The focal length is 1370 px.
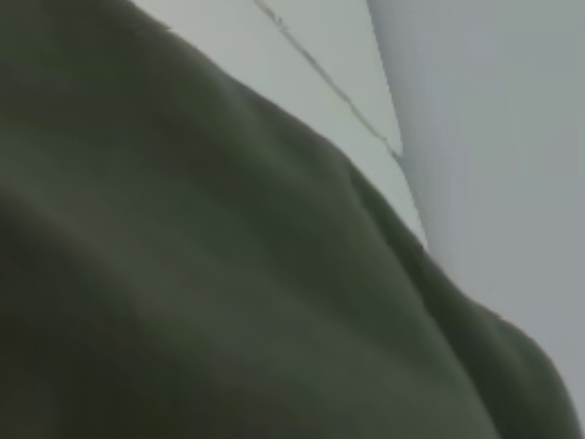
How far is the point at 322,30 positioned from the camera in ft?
2.200

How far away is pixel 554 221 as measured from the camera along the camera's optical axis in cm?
74.2

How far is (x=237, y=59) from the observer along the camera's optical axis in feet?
1.689

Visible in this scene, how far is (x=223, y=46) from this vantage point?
0.504m

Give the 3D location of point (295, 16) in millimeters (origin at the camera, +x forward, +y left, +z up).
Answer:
(621, -1, 92)

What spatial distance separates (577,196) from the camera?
2.433 ft

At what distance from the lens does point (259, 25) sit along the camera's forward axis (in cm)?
56.3

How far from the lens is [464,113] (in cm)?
77.5

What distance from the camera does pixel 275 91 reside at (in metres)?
0.554

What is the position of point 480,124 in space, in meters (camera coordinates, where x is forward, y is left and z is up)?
(0.771, -0.106, 0.054)

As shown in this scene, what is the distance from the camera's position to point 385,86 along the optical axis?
0.778 meters
